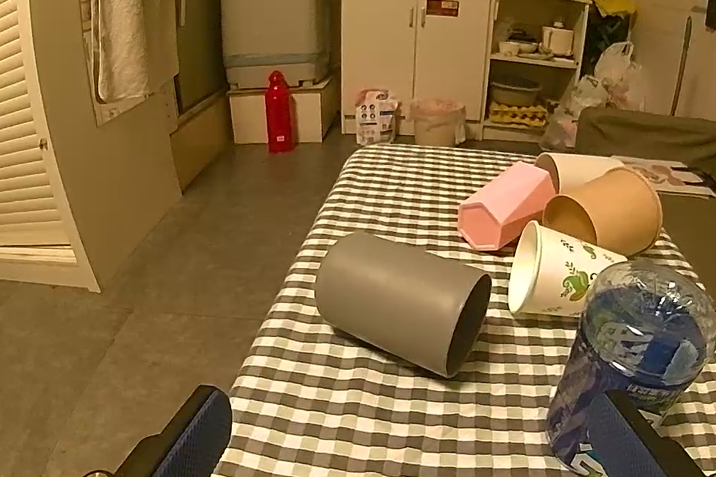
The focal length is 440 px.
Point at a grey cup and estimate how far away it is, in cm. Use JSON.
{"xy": [400, 314], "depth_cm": 25.4}
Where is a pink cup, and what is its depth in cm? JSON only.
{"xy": [503, 205], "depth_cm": 38.1}
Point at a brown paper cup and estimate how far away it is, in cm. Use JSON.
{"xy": [606, 211], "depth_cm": 34.0}
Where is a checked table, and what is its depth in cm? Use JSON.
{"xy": [425, 463], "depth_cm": 22.5}
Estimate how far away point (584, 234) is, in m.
0.375
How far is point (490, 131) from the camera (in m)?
2.118
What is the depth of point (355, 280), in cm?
26.9
